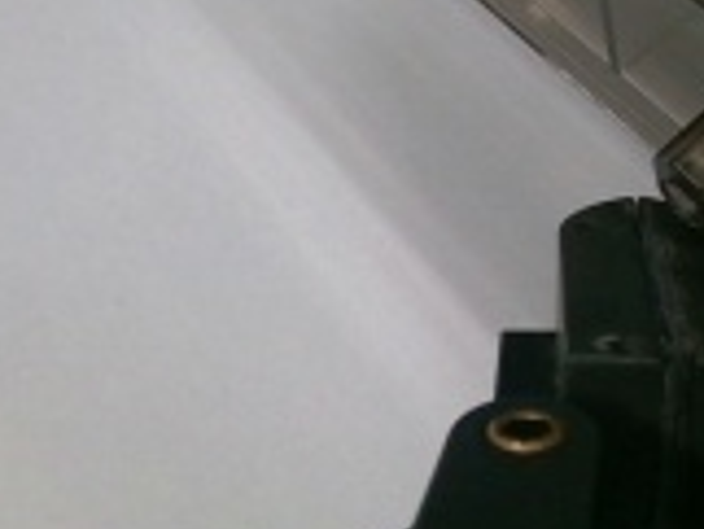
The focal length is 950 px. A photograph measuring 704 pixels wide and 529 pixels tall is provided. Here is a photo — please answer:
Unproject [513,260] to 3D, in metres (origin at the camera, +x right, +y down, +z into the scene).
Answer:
(0.026, -0.001, 0.147)

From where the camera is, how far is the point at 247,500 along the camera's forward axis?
150 mm

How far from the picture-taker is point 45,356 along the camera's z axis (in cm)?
17.4

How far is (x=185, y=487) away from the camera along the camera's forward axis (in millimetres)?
155

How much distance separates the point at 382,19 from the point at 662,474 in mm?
119

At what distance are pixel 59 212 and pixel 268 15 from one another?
0.052 metres

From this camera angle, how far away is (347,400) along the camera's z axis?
5.88 inches

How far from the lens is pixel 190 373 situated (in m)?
0.162

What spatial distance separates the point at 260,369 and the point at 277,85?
53mm

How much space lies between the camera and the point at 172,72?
0.188 m

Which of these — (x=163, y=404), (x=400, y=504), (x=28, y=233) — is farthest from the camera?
(x=28, y=233)

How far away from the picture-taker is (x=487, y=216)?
152 millimetres

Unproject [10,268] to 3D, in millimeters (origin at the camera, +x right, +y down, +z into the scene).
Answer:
(-59, 0, 184)

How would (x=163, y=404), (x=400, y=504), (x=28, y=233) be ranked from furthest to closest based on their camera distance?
(x=28, y=233) → (x=163, y=404) → (x=400, y=504)

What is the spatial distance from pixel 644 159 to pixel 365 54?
0.185 feet

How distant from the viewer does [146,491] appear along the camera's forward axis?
0.157 metres

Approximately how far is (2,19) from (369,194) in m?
0.097

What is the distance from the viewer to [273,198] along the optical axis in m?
0.168

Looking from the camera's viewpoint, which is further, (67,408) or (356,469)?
(67,408)

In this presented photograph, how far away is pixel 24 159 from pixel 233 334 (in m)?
0.061

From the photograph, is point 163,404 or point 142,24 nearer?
point 163,404

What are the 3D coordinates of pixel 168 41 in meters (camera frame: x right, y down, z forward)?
(-0.034, -0.043, 0.191)

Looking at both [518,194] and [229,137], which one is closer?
[518,194]
